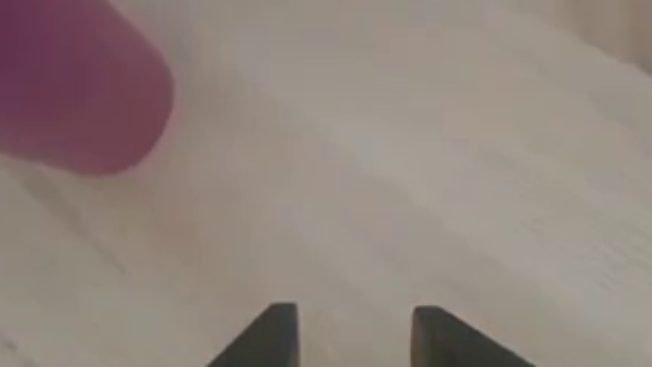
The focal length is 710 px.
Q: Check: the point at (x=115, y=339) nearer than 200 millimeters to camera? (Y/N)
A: N
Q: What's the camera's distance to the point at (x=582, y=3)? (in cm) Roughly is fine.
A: 41 centimeters
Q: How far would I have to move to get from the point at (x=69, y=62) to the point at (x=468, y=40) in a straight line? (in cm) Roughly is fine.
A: 14 centimeters
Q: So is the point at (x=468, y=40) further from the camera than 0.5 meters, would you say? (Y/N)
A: N
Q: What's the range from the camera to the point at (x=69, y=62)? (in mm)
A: 204 millimeters
